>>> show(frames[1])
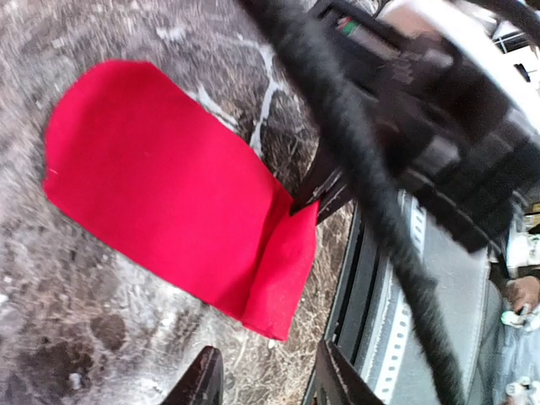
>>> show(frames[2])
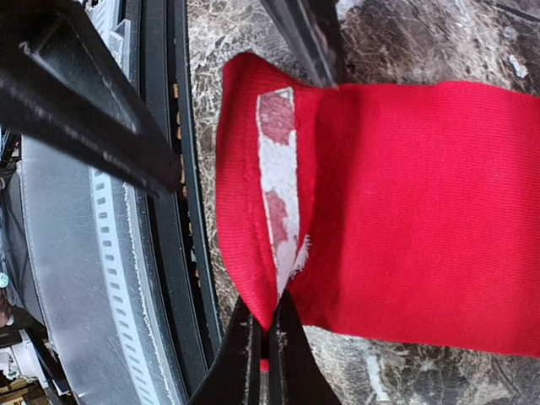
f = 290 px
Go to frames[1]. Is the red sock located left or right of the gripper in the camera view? left
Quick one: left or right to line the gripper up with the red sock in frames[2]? right
